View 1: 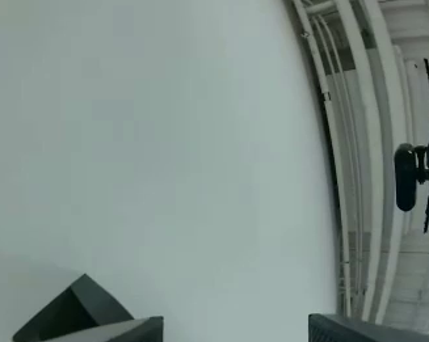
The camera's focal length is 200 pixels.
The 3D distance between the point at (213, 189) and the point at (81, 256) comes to 0.22 m.
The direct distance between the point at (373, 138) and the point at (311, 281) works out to 1.02 m.
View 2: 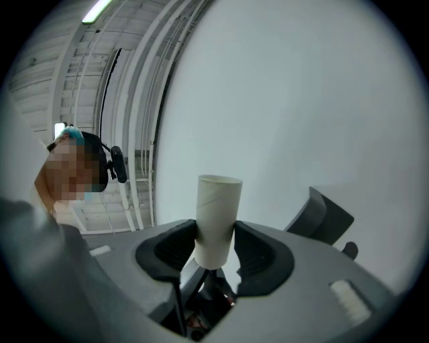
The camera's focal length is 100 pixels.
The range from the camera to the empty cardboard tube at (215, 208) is 0.09 m.
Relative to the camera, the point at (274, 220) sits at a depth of 0.18 m.
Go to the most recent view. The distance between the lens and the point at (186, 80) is 0.54 m.
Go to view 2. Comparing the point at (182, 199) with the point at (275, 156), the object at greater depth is the point at (182, 199).
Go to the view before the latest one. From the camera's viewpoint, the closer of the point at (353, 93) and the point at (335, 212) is the point at (353, 93).
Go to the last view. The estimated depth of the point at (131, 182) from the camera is 1.25 m.
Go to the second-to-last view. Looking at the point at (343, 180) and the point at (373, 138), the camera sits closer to the point at (373, 138).
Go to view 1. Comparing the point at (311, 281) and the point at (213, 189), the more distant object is the point at (311, 281).
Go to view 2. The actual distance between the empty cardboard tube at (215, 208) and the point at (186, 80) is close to 0.82 m.
